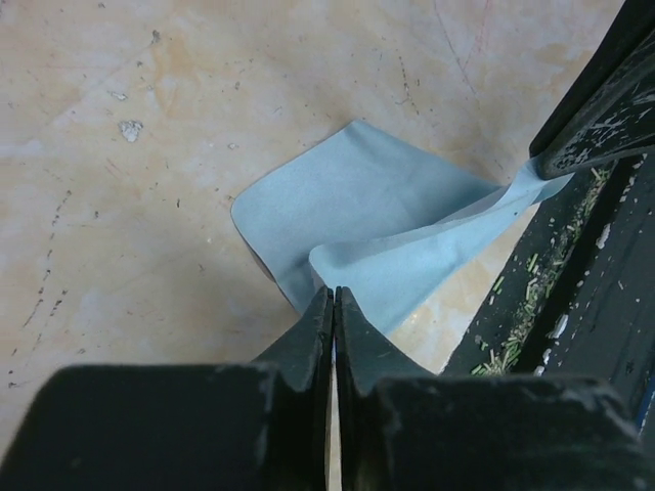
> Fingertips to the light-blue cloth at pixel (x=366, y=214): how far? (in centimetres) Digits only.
4.7
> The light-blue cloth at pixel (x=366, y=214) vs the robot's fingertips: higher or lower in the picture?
higher
